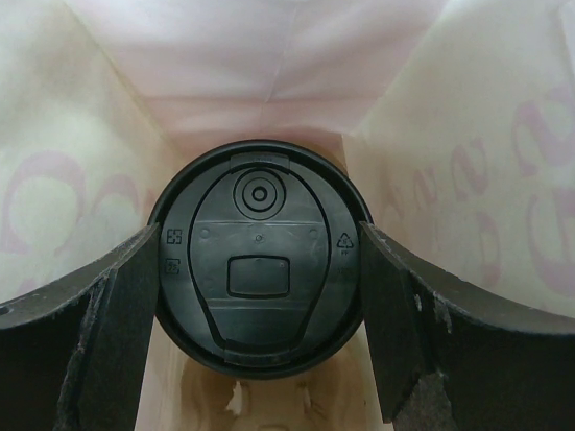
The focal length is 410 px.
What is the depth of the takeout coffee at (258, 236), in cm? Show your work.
Real span ≈ 8.1 cm
Edges: (247, 377), (267, 141)
Span in pixels = sqrt((267 - 247)^2 + (377 - 141)^2) = 237 px
Depth = focal length * real span / span in pixels = 410 * 8.1 / 237 = 14.0 cm
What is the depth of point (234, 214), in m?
0.143
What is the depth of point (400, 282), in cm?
10.3
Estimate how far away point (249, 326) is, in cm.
13.7
